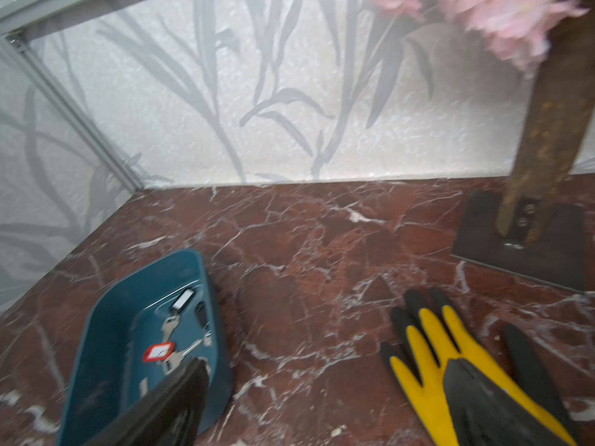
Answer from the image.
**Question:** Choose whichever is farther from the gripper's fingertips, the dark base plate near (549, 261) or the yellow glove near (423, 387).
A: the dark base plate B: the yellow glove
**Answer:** A

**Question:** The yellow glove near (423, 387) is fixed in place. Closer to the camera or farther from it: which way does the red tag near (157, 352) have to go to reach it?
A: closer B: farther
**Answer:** A

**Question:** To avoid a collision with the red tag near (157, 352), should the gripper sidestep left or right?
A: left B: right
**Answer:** B

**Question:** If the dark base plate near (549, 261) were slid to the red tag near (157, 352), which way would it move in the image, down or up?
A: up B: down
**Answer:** B

